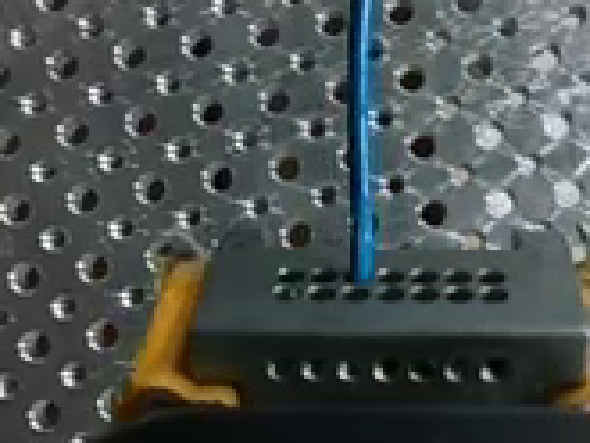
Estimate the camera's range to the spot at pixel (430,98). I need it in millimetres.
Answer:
317 millimetres or so.
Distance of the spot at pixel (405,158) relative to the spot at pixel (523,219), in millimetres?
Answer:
Around 39 millimetres.
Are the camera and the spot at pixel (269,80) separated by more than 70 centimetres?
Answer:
Nope.
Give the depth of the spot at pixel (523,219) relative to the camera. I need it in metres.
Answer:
It's roughly 0.309 metres from the lens.
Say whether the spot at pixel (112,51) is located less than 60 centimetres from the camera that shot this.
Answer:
Yep.
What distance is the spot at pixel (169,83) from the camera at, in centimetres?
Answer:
I'd estimate 33.3 centimetres.
